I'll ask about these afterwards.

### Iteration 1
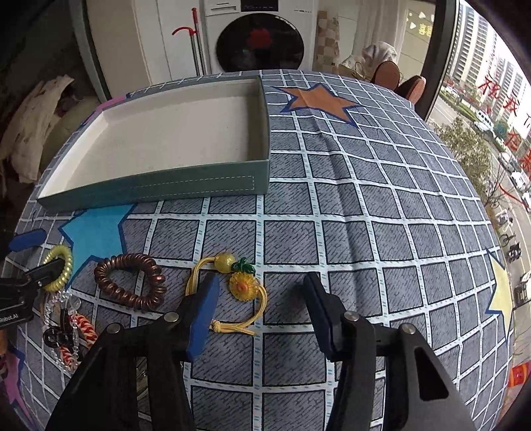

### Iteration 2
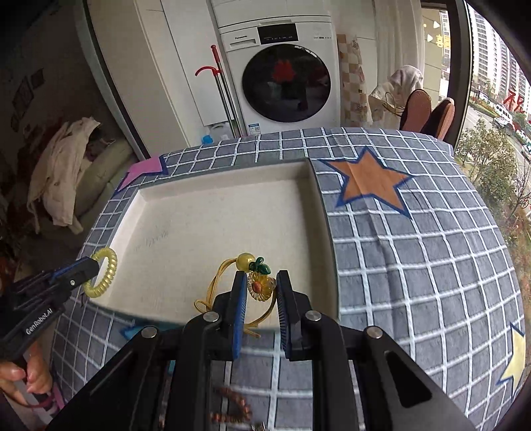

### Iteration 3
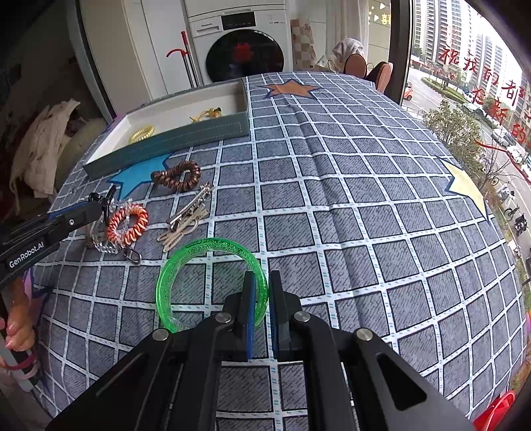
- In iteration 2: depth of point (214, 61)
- approx. 711 mm
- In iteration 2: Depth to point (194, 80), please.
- approx. 932 mm
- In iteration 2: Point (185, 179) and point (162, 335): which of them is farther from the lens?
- point (185, 179)
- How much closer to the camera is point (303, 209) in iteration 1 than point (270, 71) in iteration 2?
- 715 mm
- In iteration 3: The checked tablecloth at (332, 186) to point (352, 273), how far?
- approx. 90 mm
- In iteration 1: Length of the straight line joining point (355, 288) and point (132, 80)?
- approx. 1192 mm
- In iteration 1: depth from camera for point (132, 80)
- approx. 677 mm
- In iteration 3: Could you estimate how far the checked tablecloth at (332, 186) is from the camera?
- approx. 189 mm
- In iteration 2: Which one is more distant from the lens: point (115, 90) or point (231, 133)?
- point (231, 133)
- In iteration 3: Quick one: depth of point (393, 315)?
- approx. 115 mm
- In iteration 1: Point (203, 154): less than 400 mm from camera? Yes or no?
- yes
